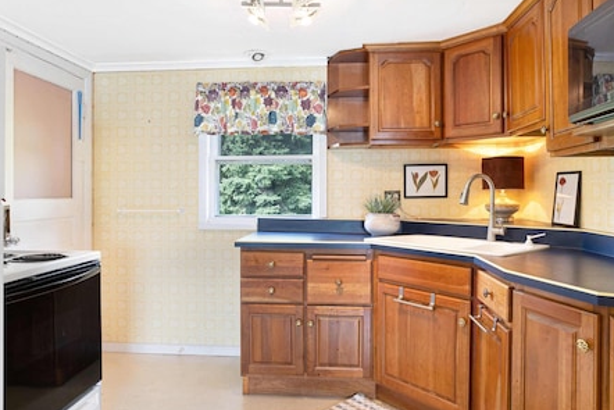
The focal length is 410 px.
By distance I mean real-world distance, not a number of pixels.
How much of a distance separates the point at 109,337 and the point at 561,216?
10.6ft

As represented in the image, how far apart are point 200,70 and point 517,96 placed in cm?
220

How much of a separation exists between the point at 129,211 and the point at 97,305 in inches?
49.0

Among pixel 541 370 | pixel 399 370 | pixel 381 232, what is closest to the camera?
pixel 541 370

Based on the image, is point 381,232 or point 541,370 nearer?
point 541,370

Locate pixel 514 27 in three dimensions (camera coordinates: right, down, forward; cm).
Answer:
(113, -97, 218)

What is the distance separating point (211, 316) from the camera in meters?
3.14

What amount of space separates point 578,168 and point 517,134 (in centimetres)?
36

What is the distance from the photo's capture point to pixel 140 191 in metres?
3.18

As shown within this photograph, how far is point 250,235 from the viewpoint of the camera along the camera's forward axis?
2.83 metres

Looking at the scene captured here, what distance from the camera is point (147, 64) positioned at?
312 cm

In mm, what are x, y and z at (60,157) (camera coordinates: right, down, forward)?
(-1719, -332, 2903)

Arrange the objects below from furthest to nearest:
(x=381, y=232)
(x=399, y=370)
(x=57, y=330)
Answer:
(x=381, y=232)
(x=399, y=370)
(x=57, y=330)

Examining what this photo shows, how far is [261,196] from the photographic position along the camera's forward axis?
10.4 ft

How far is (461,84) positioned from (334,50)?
892 mm

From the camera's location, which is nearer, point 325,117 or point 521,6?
point 521,6

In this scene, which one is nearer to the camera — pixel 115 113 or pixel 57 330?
pixel 57 330

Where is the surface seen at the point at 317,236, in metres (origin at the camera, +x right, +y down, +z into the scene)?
(0.07, 0.21, 2.68)

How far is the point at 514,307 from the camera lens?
1.54 m

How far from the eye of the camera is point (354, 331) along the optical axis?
2.41 meters

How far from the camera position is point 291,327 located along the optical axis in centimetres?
245

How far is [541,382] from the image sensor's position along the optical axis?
140cm

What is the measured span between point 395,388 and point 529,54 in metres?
1.90
